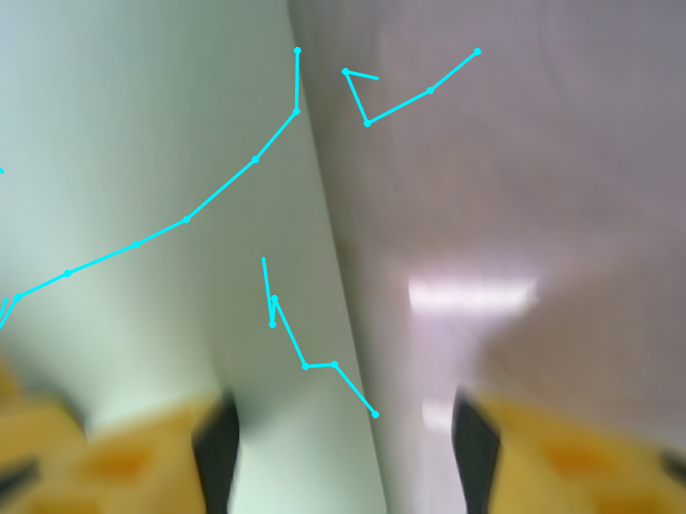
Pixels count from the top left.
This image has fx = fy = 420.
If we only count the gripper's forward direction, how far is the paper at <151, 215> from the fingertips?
Only counting the approach direction, the paper at <151, 215> is forward of the fingertip plane by 2.8 cm.
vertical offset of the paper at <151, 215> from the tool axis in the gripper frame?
In the gripper's frame, the paper at <151, 215> sits relative to its pointing line, up or down, at 3.7 cm up.
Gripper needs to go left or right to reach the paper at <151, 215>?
The lateral correction needed for the paper at <151, 215> is to the left.
